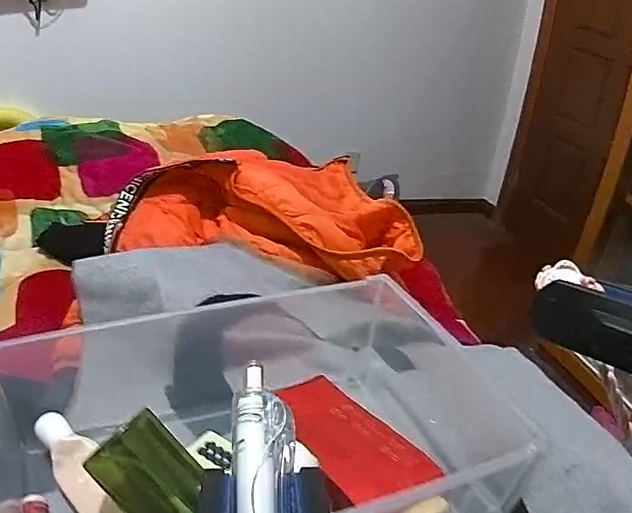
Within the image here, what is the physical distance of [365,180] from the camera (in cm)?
224.2

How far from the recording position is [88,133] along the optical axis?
844 millimetres

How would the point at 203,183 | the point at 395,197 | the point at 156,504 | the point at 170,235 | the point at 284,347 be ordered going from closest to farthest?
1. the point at 156,504
2. the point at 284,347
3. the point at 170,235
4. the point at 203,183
5. the point at 395,197

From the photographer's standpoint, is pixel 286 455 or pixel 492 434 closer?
pixel 286 455

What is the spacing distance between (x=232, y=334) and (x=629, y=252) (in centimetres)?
159.1

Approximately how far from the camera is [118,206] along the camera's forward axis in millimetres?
602

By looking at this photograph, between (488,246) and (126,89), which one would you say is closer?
(126,89)

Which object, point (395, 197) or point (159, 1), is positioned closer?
point (159, 1)

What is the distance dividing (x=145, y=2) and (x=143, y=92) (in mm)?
316

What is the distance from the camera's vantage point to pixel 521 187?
7.823 feet

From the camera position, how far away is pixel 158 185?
615mm

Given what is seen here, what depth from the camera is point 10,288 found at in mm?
556

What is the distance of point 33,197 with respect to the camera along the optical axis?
2.352ft

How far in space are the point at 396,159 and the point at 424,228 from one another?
34.7cm

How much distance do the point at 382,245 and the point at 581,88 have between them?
181.0cm

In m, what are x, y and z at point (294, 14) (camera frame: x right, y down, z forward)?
(-0.057, -0.878, 1.727)

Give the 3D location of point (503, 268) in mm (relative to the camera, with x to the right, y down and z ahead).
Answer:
(811, 30, 2152)

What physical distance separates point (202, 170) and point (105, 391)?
358mm

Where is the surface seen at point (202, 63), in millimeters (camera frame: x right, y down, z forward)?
(-371, -675, 1672)

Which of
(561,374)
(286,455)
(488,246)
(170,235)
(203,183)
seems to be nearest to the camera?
(286,455)

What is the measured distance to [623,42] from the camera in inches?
68.02

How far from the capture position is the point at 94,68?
59.07 inches

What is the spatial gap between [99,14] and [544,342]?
1755 millimetres
